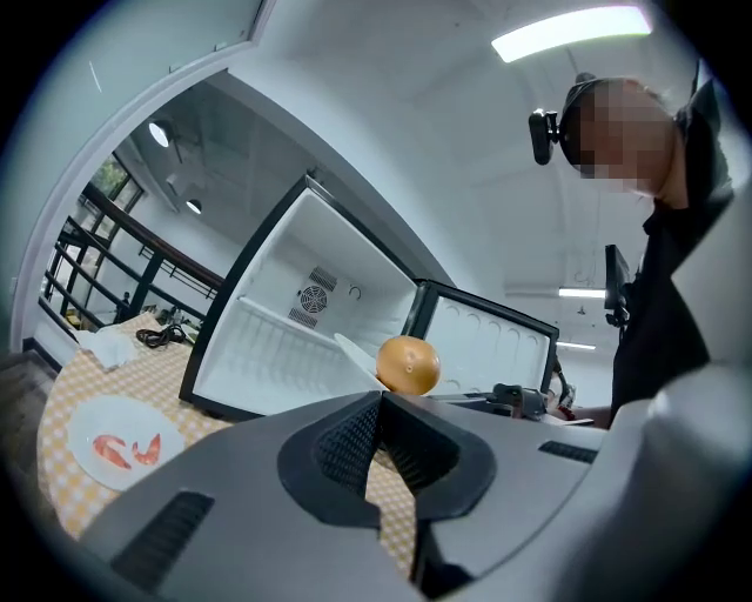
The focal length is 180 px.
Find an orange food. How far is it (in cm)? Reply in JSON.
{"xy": [408, 363], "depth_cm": 19.9}
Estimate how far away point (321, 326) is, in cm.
55.3
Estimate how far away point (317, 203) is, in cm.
32.8
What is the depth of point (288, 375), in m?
0.49
